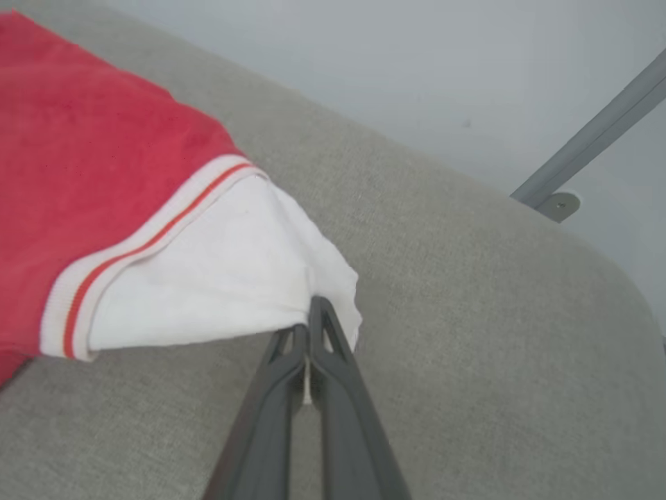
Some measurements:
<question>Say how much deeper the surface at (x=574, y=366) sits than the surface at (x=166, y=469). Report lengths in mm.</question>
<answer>113</answer>
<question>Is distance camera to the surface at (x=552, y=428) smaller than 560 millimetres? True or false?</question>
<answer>True</answer>
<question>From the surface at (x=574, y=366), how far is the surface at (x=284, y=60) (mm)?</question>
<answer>427</answer>
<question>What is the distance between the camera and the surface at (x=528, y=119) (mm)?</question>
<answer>418</answer>
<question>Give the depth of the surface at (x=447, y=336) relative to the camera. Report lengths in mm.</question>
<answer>246</answer>
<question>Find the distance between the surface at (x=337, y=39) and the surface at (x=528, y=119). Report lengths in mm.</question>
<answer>240</answer>
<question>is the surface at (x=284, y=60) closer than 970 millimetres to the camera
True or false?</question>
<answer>True</answer>
